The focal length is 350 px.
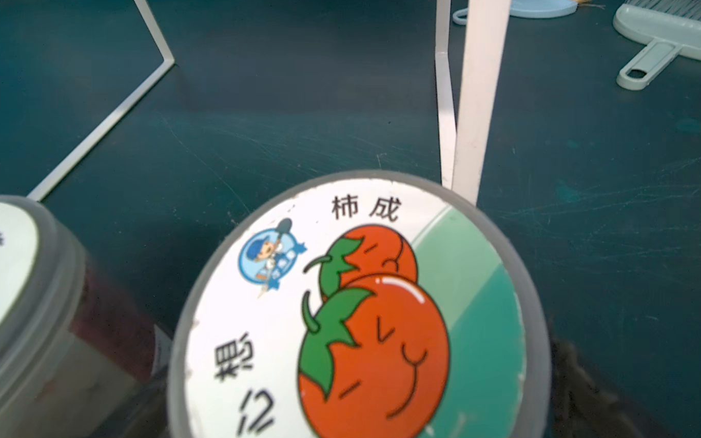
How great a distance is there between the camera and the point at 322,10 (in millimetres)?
437

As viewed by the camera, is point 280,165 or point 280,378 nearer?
point 280,378

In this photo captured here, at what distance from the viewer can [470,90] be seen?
11.9cm

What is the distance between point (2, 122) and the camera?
32.6 cm

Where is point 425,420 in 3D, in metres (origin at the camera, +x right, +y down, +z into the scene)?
(0.015, 0.036, 0.072)

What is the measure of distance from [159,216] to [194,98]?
141 millimetres

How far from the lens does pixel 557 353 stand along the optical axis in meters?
0.093

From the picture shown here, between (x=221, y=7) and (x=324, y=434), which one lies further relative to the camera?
(x=221, y=7)

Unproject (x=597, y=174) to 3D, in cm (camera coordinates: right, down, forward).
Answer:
(16.4, -2.8, 21.8)

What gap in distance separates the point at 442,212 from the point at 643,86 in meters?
0.294

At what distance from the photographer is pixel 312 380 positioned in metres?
0.079

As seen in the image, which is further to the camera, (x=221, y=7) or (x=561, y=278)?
(x=221, y=7)

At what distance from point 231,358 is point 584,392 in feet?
0.259

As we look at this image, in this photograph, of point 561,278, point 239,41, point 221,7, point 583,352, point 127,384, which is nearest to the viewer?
point 127,384

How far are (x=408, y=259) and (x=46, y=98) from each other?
427mm

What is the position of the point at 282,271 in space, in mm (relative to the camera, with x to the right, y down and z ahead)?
(-17, 12, 94)

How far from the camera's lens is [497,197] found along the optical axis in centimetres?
21.5

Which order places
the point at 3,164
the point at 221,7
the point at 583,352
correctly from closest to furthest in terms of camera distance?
the point at 583,352 < the point at 3,164 < the point at 221,7

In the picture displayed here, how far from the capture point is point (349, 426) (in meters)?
0.074

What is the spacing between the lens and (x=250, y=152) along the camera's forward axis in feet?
0.877

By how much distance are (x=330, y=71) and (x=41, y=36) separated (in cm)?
42.2

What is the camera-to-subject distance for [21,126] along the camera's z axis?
12.53 inches
